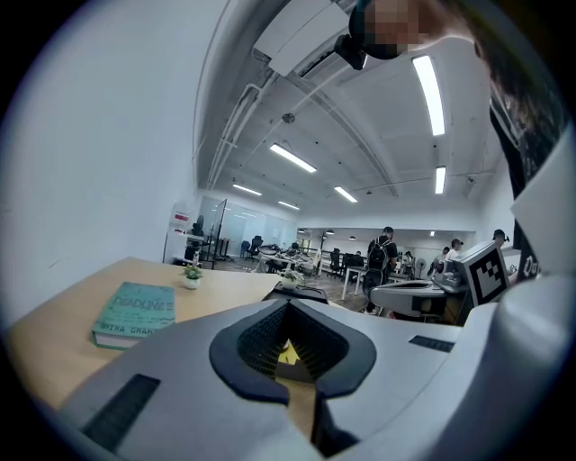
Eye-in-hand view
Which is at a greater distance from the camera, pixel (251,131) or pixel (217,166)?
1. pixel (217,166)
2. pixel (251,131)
1.

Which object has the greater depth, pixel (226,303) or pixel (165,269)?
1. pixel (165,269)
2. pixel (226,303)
1.

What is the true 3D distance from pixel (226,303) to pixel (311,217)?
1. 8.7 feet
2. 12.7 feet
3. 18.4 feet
3.

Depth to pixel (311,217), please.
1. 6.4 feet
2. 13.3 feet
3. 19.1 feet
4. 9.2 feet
3.

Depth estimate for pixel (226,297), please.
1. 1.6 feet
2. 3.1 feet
1.

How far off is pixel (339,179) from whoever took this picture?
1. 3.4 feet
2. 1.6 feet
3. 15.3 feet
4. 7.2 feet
3.

